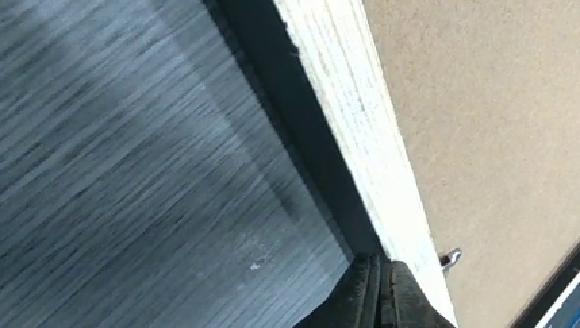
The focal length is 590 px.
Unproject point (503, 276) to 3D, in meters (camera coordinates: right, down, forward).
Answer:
(0.097, 0.051, 0.253)

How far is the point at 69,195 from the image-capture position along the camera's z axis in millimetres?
105

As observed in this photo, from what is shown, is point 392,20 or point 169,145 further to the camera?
point 392,20

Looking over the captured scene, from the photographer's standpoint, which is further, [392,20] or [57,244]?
[392,20]

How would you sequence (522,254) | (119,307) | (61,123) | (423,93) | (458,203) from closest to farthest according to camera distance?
(61,123) < (119,307) < (423,93) < (458,203) < (522,254)

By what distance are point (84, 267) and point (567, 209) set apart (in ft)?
0.772

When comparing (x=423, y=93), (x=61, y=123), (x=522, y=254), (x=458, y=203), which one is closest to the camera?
(x=61, y=123)

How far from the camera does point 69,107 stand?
0.098 m

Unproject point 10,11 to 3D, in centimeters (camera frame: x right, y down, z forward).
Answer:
(-3.7, -2.0, 8.7)

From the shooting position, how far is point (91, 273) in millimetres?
115

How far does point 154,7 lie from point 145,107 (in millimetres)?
17

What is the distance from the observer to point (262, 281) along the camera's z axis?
0.493 ft

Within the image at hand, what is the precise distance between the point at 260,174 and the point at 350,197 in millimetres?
22

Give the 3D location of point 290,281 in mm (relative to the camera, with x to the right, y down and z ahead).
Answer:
(1, 32, 158)

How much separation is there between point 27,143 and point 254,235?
0.188 feet

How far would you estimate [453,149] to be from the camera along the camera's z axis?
17.6 centimetres

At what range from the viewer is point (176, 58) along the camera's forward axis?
0.106 m

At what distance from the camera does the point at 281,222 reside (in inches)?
5.66

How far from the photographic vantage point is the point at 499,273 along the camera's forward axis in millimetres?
249

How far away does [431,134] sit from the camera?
0.165m

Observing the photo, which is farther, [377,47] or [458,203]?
[458,203]

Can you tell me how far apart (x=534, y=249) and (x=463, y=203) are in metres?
0.094

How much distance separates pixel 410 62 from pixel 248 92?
0.047 metres
